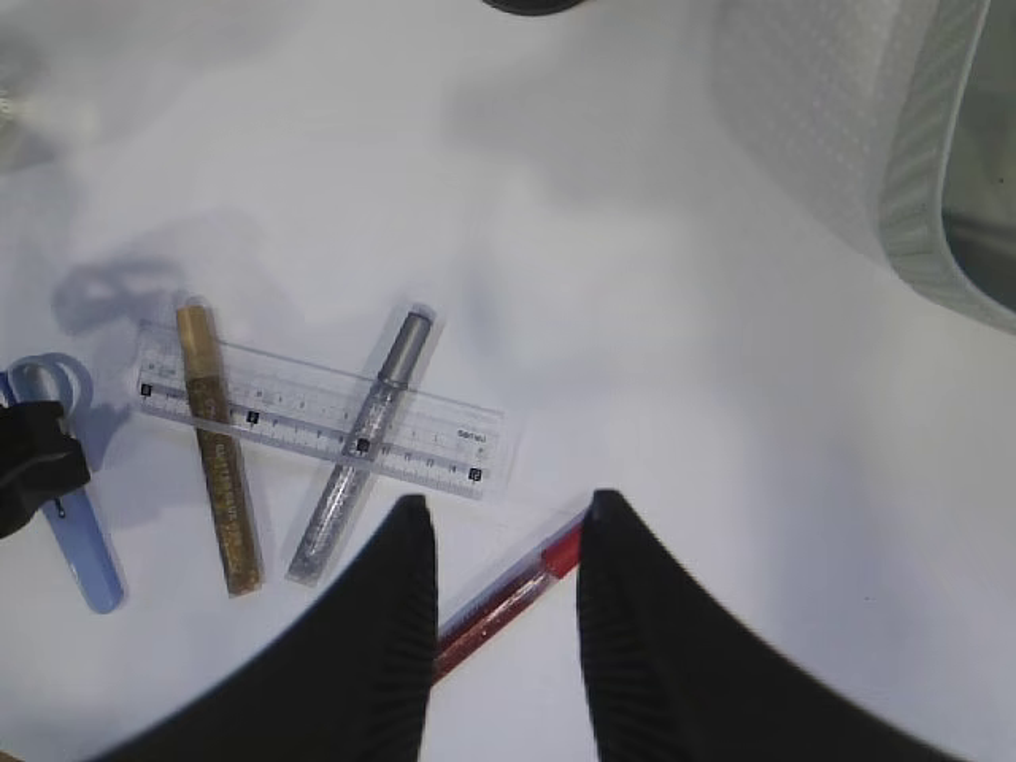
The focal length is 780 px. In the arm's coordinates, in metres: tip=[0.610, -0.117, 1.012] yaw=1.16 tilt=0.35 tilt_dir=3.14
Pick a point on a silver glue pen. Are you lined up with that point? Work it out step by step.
Silver glue pen: pixel (337, 507)
Going straight down, the gripper lands at: (564, 355)
Error right in the image ≈ -0.099 m
Error up in the image ≈ -0.067 m
Image right, in the arm's axes = (cos(yaw), sin(yaw)) = (cos(1.16), sin(1.16)) = (0.399, 0.917)
Image up, in the arm's axes = (-sin(yaw), cos(yaw)) = (-0.917, 0.399)
Move = error right × image right + error up × image up = -0.099 × (0.399, 0.917) + (-0.067) × (-0.917, 0.399) = (0.022, -0.118) m
New position = tip + move = (0.610, -0.117) + (0.022, -0.118) = (0.632, -0.235) m
Distance to move = √(0.022² + (-0.118)²) = 0.120 m
Lined up (within 0.02 m)? 0.120 ≥ 0.02, so no
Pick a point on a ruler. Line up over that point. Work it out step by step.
Ruler: pixel (294, 405)
Going straight down, the gripper lands at: (564, 355)
Error right in the image ≈ -0.119 m
Error up in the image ≈ -0.024 m
Image right, in the arm's axes = (cos(yaw), sin(yaw)) = (cos(1.16), sin(1.16)) = (0.399, 0.917)
Image up, in the arm's axes = (-sin(yaw), cos(yaw)) = (-0.917, 0.399)
Move = error right × image right + error up × image up = -0.119 × (0.399, 0.917) + (-0.024) × (-0.917, 0.399) = (-0.025, -0.119) m
New position = tip + move = (0.610, -0.117) + (-0.025, -0.119) = (0.585, -0.236) m
Distance to move = √((-0.025)² + (-0.119)²) = 0.122 m
Lined up before the move (within 0.02 m)? 0.122 ≥ 0.02, so no
